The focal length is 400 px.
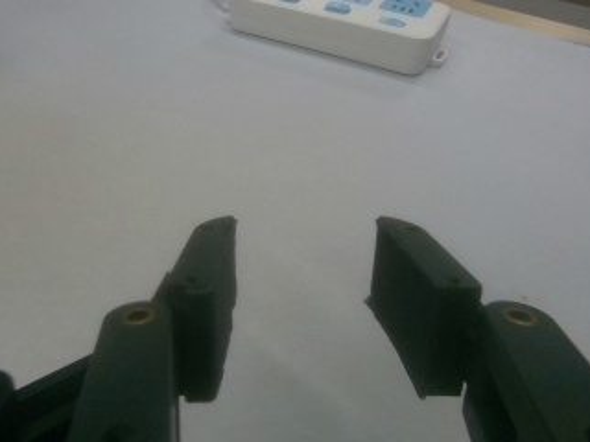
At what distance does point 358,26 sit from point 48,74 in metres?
0.22

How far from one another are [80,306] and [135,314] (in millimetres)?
112

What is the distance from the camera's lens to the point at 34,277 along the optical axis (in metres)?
0.17

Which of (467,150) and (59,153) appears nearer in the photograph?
(59,153)

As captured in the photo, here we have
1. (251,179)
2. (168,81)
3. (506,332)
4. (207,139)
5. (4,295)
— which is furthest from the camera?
(168,81)

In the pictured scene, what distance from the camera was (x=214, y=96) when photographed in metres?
0.27

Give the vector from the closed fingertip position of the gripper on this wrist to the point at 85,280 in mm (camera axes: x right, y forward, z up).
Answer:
(-92, 55, -19)

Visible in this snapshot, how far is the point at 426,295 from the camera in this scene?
0.07 m

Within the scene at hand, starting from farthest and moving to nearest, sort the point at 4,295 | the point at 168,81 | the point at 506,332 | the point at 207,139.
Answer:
1. the point at 168,81
2. the point at 207,139
3. the point at 4,295
4. the point at 506,332

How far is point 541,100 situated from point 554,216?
11.5 centimetres

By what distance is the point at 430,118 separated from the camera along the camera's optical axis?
0.860ft

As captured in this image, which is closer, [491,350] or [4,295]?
[491,350]

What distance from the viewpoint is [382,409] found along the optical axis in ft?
0.47

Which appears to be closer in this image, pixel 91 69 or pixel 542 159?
pixel 542 159

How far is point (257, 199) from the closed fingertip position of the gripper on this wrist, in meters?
0.10

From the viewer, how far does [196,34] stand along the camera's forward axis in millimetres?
325

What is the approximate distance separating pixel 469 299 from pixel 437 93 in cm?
24.5

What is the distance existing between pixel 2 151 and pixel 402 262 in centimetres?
23.7

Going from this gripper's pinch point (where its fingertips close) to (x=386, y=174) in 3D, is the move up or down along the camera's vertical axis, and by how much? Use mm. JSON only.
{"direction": "up", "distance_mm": 32}

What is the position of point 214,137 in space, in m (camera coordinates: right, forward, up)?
(-0.048, 0.237, 0.050)

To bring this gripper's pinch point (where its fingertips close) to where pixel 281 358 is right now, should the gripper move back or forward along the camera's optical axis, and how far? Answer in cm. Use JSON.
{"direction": "forward", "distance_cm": 4.0}

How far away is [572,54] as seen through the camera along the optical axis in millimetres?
333

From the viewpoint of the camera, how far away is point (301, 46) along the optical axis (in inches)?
12.39

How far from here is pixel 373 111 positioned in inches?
10.43

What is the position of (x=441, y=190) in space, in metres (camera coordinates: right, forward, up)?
(0.078, 0.219, 0.016)

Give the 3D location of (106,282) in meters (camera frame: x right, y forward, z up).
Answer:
(-0.082, 0.168, -0.027)

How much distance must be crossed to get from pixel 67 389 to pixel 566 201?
242mm
